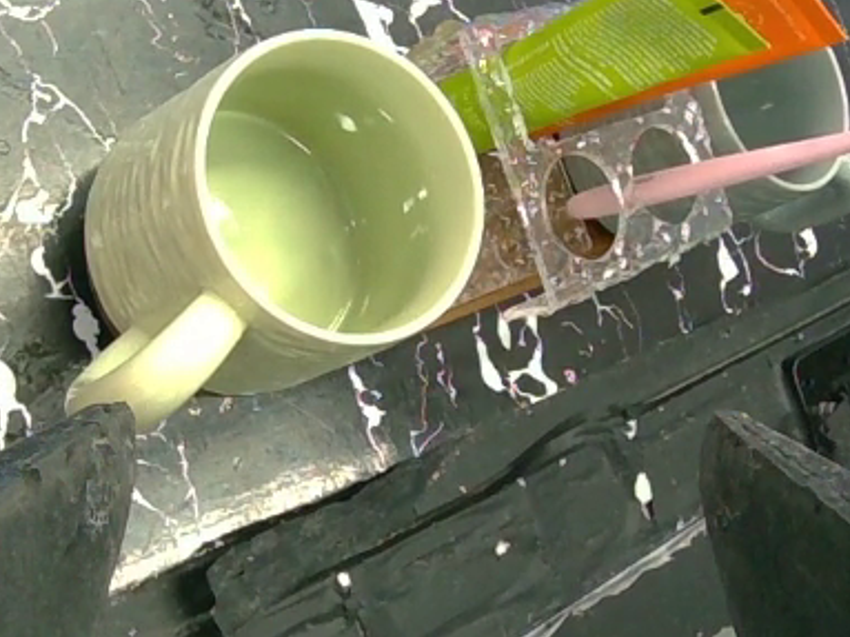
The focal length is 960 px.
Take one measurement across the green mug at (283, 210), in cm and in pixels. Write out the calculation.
True size ≈ 12.1 cm
Edges: (92, 275), (471, 148)
Size in pixels = √((471 - 92)² + (275 - 148)²) = 400 px
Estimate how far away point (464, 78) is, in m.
0.318
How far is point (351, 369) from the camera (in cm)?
38.8
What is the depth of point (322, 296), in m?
0.341
